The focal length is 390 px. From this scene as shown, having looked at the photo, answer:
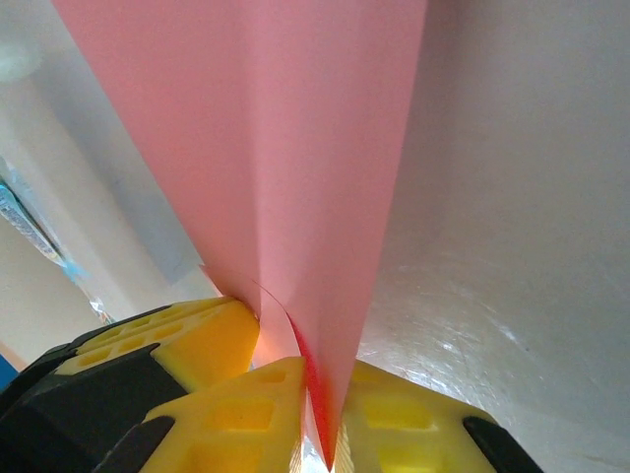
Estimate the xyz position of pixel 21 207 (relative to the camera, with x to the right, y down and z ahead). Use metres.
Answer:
(-0.335, -0.033, 0.439)

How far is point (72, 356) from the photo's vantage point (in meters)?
0.131

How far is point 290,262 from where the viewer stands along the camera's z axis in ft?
0.336

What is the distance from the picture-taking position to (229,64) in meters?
0.079

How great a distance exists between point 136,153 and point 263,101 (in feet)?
0.265

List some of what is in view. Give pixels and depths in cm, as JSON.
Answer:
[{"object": "creased paper", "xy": [296, 148], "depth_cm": 7.8}]

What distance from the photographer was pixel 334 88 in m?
0.064

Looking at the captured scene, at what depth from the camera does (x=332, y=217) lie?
0.269ft

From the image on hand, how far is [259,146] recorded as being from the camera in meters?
0.087

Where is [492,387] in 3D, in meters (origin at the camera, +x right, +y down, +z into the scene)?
(0.038, 0.032, 0.082)

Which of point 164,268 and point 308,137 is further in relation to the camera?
point 164,268

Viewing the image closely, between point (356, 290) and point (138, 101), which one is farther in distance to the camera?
point (138, 101)

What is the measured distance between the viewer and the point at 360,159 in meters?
0.069

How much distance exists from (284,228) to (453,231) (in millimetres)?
44

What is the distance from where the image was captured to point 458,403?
0.068 metres

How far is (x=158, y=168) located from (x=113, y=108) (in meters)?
0.025

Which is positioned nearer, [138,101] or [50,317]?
[138,101]

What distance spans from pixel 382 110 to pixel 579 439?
0.237 ft
